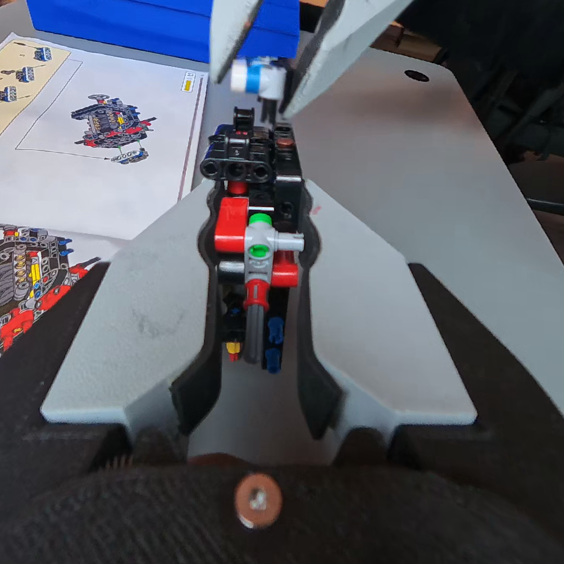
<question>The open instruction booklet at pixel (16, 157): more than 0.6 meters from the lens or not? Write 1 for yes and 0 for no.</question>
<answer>0</answer>
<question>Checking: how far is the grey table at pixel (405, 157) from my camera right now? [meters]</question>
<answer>~0.375 meters.</answer>
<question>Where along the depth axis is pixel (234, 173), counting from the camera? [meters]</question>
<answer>~0.121 meters.</answer>
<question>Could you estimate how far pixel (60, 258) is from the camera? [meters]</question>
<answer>~0.194 meters.</answer>
